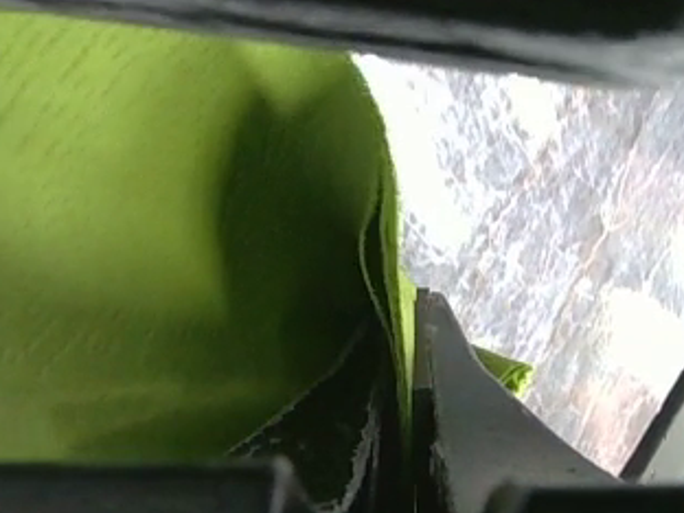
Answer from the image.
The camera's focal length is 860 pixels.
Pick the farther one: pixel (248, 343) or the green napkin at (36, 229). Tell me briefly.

The farther one is pixel (248, 343).

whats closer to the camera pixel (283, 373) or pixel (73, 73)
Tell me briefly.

Pixel (73, 73).

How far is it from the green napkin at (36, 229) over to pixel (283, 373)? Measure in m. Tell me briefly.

0.044 m or so.

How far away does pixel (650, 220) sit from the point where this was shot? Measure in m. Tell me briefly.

Around 0.241 m.

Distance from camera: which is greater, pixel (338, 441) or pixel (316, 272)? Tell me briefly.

Pixel (316, 272), it's more distant.

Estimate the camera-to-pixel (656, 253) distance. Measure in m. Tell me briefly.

Somewhere near 0.254 m.

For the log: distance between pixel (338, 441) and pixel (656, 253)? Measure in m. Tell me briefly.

Looks like 0.195 m.

